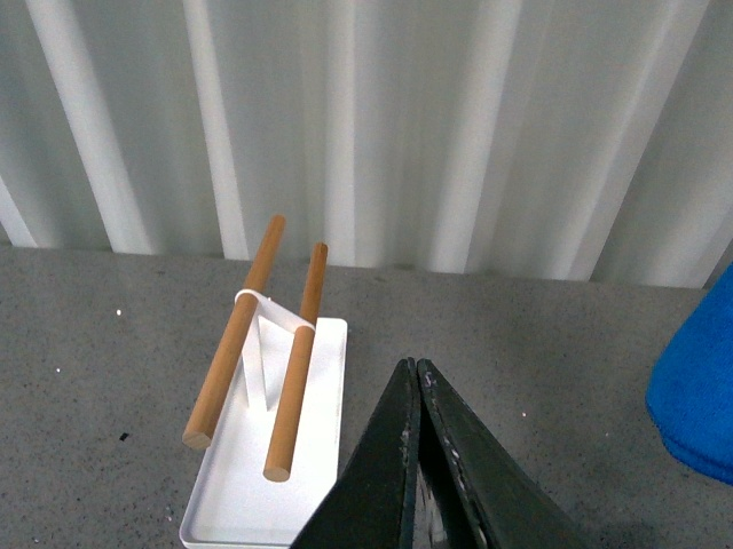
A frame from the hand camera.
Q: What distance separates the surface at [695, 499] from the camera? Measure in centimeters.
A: 36.7cm.
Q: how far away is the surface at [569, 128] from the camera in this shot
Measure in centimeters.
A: 52.6cm.
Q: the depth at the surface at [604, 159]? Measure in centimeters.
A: 51.9cm.
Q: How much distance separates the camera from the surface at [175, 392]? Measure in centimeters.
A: 42.5cm.
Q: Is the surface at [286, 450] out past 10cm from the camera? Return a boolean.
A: True
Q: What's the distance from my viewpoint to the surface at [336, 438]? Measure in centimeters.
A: 38.6cm.
